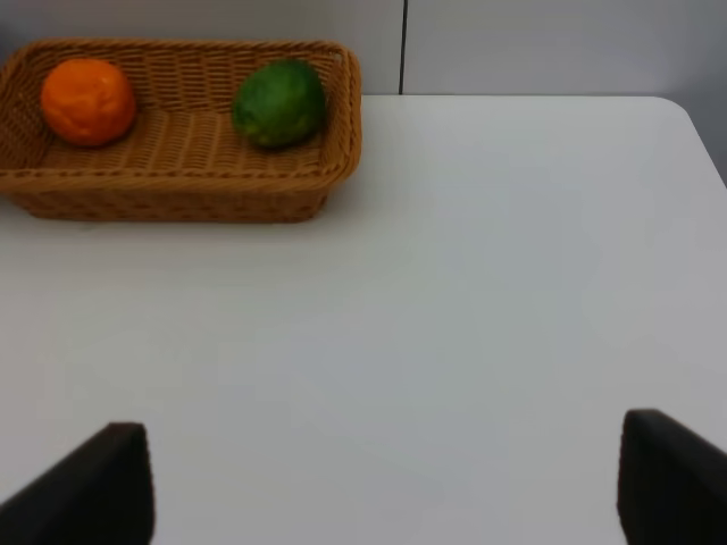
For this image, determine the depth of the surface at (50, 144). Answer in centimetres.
~63.1 cm
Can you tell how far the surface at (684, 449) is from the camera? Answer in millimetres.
~103 mm
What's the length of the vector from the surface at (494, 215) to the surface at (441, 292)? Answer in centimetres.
~10.7 cm
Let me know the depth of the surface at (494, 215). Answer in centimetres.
~58.9 cm
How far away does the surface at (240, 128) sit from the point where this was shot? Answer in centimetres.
~60.9 cm
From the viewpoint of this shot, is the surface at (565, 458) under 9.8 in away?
Nope
